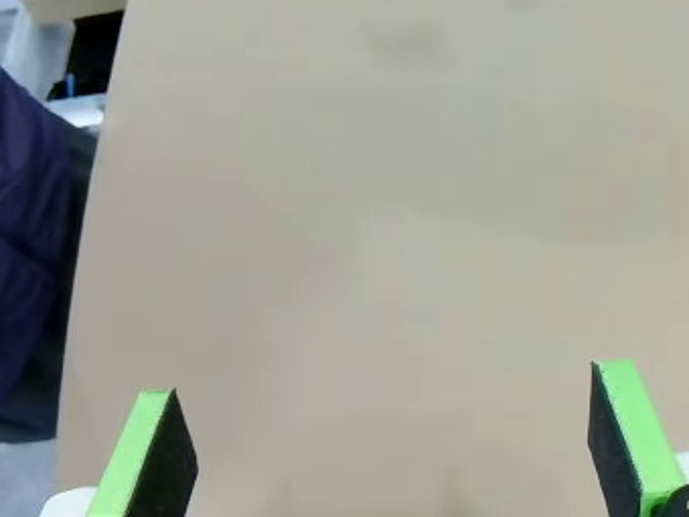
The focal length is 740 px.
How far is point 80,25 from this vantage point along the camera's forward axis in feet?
5.58

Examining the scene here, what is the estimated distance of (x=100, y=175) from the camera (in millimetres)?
562

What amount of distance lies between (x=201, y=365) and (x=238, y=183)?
0.14 metres

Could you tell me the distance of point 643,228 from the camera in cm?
48.8

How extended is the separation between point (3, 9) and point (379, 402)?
5.843ft

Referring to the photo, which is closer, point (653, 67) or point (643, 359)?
point (643, 359)

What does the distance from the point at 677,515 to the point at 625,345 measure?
1.299 ft

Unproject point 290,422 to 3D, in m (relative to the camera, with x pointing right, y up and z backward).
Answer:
(-0.036, -0.109, -0.479)

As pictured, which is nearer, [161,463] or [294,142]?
[161,463]

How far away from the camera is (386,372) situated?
1.581 feet

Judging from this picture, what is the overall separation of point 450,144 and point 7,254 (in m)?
0.37

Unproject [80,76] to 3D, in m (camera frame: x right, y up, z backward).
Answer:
(-0.638, 0.425, -1.653)

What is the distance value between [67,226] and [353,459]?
368 millimetres

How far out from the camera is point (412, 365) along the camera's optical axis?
481 mm

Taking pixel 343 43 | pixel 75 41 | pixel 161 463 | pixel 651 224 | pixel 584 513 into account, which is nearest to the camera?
pixel 161 463

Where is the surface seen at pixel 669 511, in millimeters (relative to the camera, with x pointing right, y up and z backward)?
(46, -38, -96)

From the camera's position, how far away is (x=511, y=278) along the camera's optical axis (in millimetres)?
491

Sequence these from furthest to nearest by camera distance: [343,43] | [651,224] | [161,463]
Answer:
[343,43], [651,224], [161,463]

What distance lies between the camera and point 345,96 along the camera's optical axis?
555 millimetres

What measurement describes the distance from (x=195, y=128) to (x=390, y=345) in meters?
0.23

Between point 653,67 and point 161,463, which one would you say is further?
point 653,67

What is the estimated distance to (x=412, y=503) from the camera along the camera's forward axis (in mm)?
452

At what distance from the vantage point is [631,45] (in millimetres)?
537
